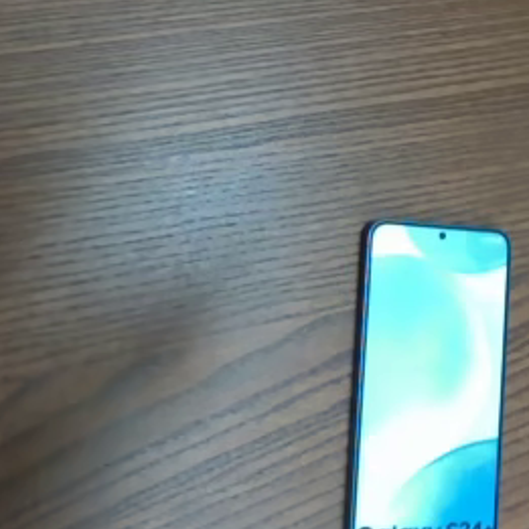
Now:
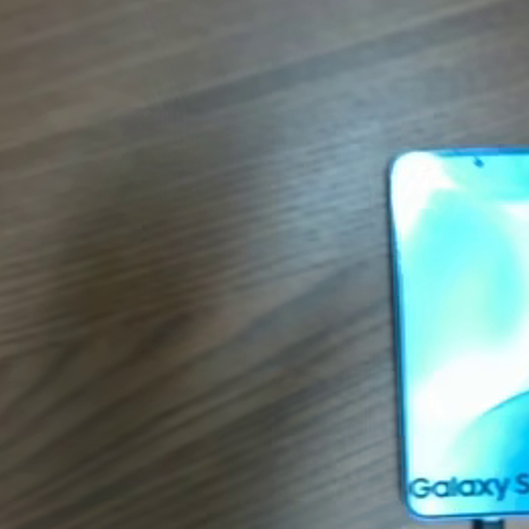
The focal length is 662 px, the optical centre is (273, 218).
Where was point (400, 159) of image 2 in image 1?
[377, 223]
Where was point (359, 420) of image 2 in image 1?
[312, 469]
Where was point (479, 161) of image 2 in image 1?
[443, 234]
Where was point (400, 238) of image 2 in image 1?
[370, 296]
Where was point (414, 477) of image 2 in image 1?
[360, 526]
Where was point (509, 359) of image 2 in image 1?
[451, 416]
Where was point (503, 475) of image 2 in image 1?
[436, 524]
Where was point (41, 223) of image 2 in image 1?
[9, 248]
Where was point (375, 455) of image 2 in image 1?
[324, 503]
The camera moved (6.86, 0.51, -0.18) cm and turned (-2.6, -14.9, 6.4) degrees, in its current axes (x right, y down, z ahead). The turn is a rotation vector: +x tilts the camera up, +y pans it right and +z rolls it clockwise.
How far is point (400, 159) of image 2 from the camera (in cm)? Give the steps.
Match in image 1: (377, 223)
Lens distortion: small
With the camera's turn undone = (377, 223) rotated by (2.6, 14.9, -6.4) degrees = (563, 169)
Parallax in x = 563 - 400 = 163 px
Pixels from centre = 563 - 273 = 290 px
Depth = (focal length · move right - pixels from centre · move ahead) / parallax = (662 · 6.86 - 290 · (-0.18)) / 163 = (4541.32 - (-52.2)) / 163 = 4593.52 / 163 = 28.2 cm
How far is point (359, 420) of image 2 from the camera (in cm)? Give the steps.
Match in image 1: (312, 469)
Lens distortion: small
With the camera's turn undone = (312, 469) rotated by (2.6, 14.9, -6.4) degrees = (517, 432)
Parallax in x = 517 - 359 = 158 px
Pixels from centre = 517 - 273 = 244 px
Depth = (focal length · move right - pixels from centre · move ahead) / parallax = (662 · 6.86 - 244 · (-0.18)) / 158 = (4541.32 - (-43.92)) / 158 = 4585.24 / 158 = 29.0 cm
